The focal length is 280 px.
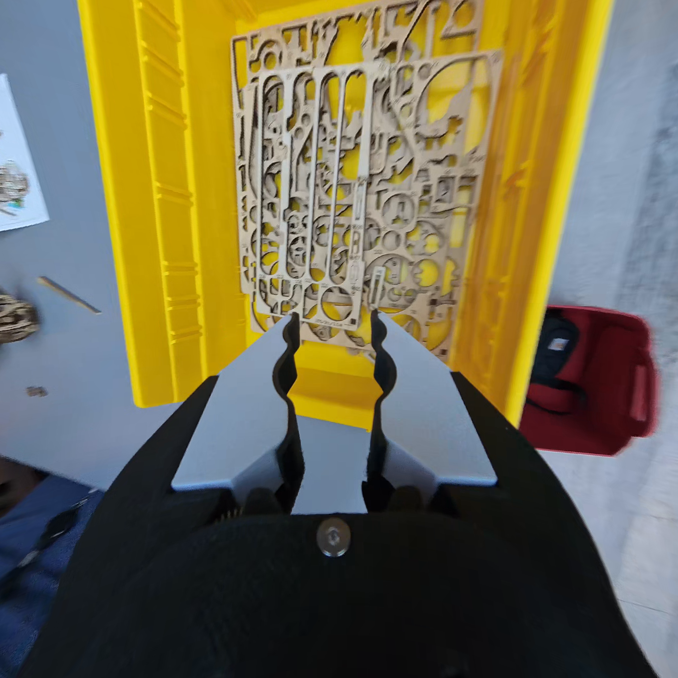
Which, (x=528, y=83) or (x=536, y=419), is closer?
(x=528, y=83)

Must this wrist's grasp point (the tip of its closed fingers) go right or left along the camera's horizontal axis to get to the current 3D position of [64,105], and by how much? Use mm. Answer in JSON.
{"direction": "left", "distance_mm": 263}

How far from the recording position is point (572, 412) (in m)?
0.813

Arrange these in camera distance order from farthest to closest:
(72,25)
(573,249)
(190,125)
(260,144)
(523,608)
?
(573,249), (72,25), (260,144), (190,125), (523,608)

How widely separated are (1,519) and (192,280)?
23.29 inches

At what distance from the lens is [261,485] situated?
0.222 feet

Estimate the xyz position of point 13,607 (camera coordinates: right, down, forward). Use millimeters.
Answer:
(-410, 339, 359)

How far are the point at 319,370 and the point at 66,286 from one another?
321mm

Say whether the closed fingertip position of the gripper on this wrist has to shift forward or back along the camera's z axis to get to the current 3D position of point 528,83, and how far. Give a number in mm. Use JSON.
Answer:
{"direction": "back", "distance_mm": 26}

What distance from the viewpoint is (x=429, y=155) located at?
182 mm

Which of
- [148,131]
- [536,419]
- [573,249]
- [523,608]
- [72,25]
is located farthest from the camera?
[536,419]

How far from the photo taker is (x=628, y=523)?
880mm

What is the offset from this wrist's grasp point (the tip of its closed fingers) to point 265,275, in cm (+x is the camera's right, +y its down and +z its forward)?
(-5.9, -3.9, 8.2)

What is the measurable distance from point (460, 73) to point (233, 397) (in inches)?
8.80

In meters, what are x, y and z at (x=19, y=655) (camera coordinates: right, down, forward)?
(-0.371, 0.368, 0.331)

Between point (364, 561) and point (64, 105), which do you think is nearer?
point (364, 561)

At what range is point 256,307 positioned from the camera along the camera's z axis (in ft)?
0.832

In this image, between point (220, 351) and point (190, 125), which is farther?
point (220, 351)

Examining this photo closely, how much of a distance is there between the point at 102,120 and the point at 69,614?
201 mm

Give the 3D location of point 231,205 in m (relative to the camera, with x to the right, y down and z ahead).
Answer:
(-0.087, -0.108, 0.229)

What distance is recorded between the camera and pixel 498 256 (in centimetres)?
14.6

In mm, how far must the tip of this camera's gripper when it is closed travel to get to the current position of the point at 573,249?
763

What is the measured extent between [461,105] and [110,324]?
0.385 meters

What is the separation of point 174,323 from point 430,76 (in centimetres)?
22.3

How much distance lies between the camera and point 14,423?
16.79 inches

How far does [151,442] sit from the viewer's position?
0.235ft

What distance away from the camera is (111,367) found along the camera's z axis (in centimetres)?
33.7
